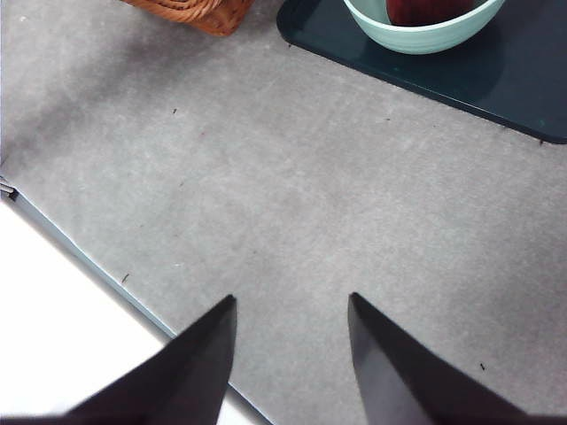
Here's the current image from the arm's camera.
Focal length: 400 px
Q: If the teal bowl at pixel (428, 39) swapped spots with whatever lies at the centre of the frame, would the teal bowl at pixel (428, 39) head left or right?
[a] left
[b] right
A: a
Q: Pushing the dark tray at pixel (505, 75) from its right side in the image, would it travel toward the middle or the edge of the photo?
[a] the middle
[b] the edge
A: a
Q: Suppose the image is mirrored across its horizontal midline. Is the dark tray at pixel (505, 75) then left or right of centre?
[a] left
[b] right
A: b
